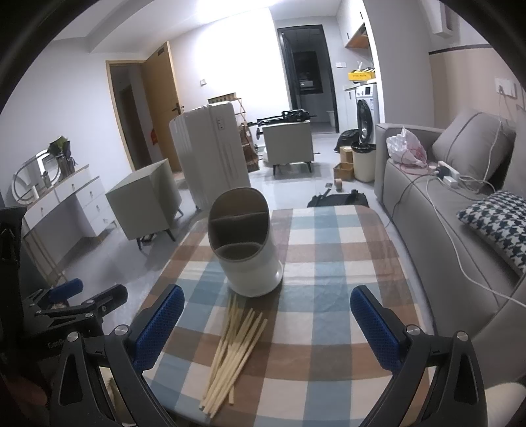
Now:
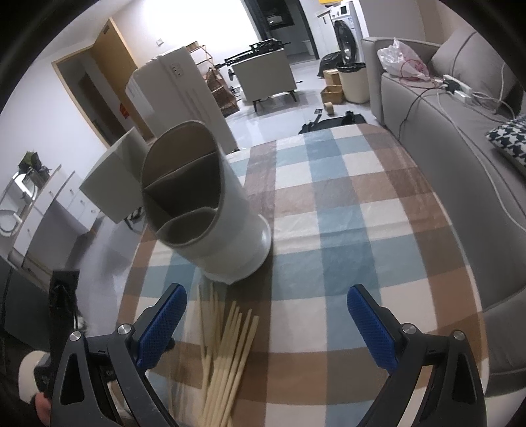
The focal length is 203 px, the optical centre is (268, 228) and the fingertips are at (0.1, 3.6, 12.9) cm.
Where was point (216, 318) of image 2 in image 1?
[235, 318]
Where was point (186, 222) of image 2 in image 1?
[237, 248]
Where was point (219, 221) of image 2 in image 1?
[260, 253]
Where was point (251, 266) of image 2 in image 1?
[266, 289]
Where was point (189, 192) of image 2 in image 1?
[241, 232]
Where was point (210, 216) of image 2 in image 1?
[256, 249]
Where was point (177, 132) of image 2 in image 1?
[241, 191]
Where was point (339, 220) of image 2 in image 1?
[328, 269]
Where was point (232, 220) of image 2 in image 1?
[265, 255]
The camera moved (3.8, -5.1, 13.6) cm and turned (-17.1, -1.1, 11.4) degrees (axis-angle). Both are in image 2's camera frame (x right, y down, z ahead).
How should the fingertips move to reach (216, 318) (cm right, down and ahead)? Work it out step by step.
Same point in image 1: (235, 318)
Lens distortion: small
With the camera's turn undone = (235, 318) rotated by (17.1, 1.1, -11.4) degrees = (253, 256)
Disparity in y = 256 - 318 = -62 px
Pixels from centre = 256 - 228 = 28 px
Depth = (focal length × move down - pixels from centre × move ahead) / disparity = (203 × (-5.1) - 28 × 13.6) / (-62) = (-1035.3 - 380.8) / (-62) = -1416.1 / (-62) = 22.8 cm
Right of the camera ≈ -6.5 cm
Down from the camera ≈ 11.2 cm
From the fingertips = (right, down, depth) - fingertips = (-6.5, 11.2, 22.8) - (0.1, 3.6, 12.9) = (-6.6, 7.6, 9.9) cm
Between the fingers? no
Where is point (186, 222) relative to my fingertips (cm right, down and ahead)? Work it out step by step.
Same point in image 1: (237, 248)
Lens distortion: too large to triangulate
Depth ≈ 19.6 cm
Right of the camera ≈ -8.4 cm
Down from the camera ≈ -0.6 cm
From the fingertips = (right, down, depth) - fingertips = (-8.4, -0.6, 19.6) - (0.1, 3.6, 12.9) = (-8.5, -4.2, 6.7) cm
Between the fingers? no
